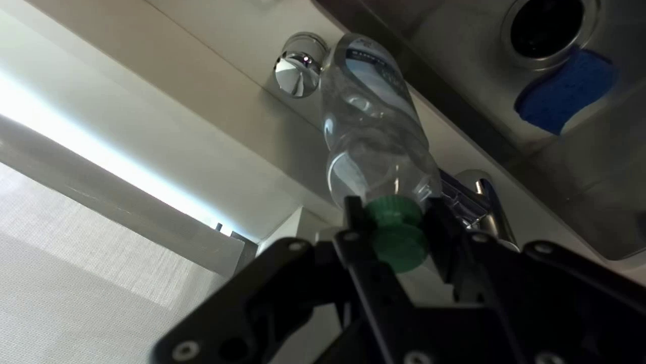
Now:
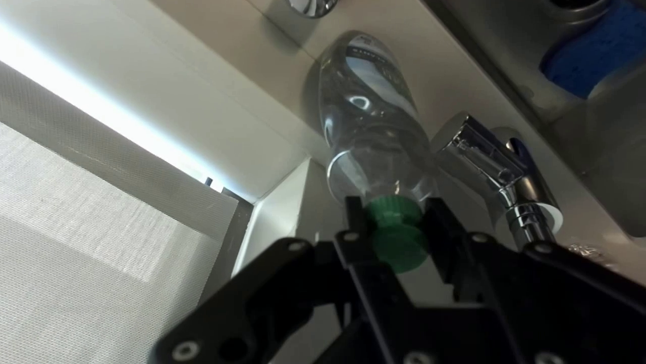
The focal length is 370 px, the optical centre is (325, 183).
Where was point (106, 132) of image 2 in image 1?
[137, 192]
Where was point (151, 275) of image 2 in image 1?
[173, 309]
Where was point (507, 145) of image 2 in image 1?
[477, 186]
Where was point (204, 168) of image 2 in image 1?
[214, 215]
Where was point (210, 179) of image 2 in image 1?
[220, 224]
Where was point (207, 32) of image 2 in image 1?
[216, 113]
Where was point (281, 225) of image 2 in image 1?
hidden
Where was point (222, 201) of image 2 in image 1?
[231, 243]
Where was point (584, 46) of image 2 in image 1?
[551, 90]
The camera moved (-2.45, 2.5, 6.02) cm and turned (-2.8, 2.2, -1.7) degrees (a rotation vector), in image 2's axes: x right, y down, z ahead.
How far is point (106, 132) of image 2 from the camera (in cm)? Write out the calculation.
Same point in image 1: (137, 192)
Lens distortion: small
Without the rotation = (137, 192) rotated by (2.8, -2.2, 1.7) degrees = (119, 168)
Shift in y = 168 - 132 = 36 px
Pixels from centre = 168 - 183 = -15 px
Depth = (focal length * move down - pixels from centre * move ahead) / shift = (370 * 2.5 - (-15) * 6.02) / 36 = (925 - (-90.3)) / 36 = 1015.3 / 36 = 28.2 cm
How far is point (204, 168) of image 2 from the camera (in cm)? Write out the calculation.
Same point in image 1: (214, 215)
Lens distortion: small
Without the rotation = (214, 215) rotated by (2.8, -2.2, 1.7) degrees = (198, 194)
Shift in y = 194 - 168 = 26 px
Pixels from centre = 194 - 183 = 11 px
Depth = (focal length * move down - pixels from centre * move ahead) / shift = (370 * 2.5 - 11 * 6.02) / 26 = (925 - 66.22) / 26 = 858.78 / 26 = 33.0 cm
